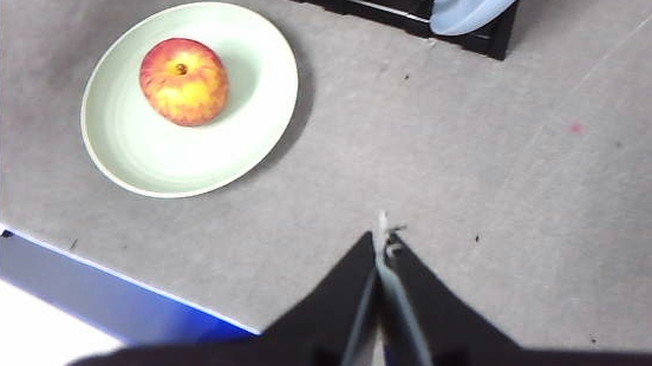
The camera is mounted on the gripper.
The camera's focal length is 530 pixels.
Prompt: Can the hand, opened 30 centimeters, get around the plate located at (x=152, y=156)? Reply YES or NO.
Response: YES

Prompt: Could you tell me whether the apple would fit into a gap 10 centimeters wide? Reply YES or NO.
Response: YES

